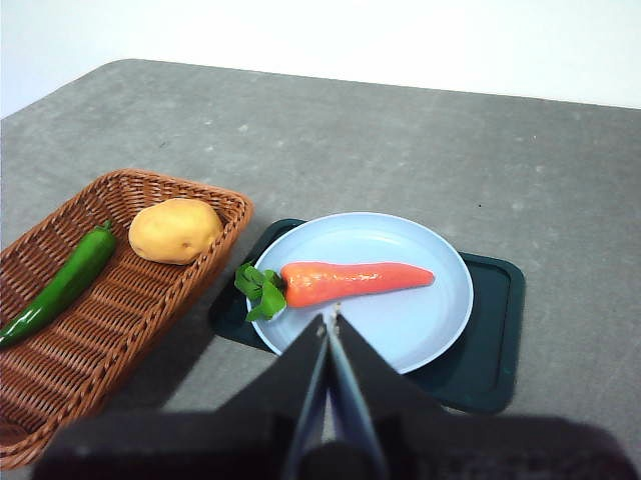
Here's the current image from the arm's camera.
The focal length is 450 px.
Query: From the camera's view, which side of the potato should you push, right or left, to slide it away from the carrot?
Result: Right
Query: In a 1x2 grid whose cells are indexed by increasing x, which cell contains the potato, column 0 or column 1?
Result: Column 0
